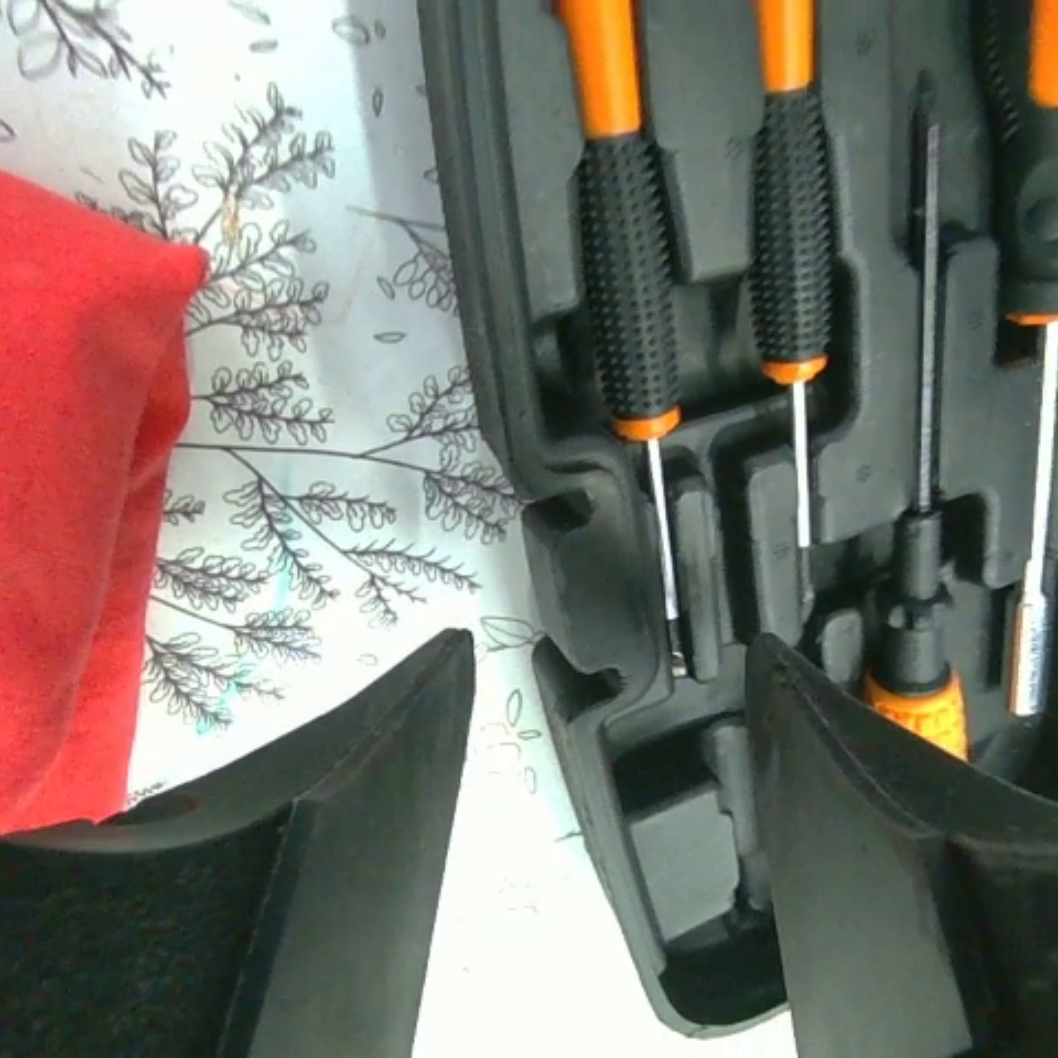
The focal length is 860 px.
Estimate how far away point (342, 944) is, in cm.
8.3
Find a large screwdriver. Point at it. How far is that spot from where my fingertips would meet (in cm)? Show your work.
Where the fingertips would meet: pixel (605, 650), depth ≈ 14.9 cm
Large screwdriver: pixel (624, 236), depth ≈ 12.6 cm
Ahead = object depth − fingertip depth = 12.6 − 14.9 = -2.3 cm
Right of the fingertips ≈ 0.3 cm
Down from the fingertips ≈ -6.4 cm
Straight-line distance = √(ahead² + right² + down²) = √((-2.3)² + 0.3² + (-6.4)²) = 6.8 cm
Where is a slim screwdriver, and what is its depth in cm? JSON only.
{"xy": [790, 281], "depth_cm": 14.0}
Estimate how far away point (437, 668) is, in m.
0.124
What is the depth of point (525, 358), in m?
0.124
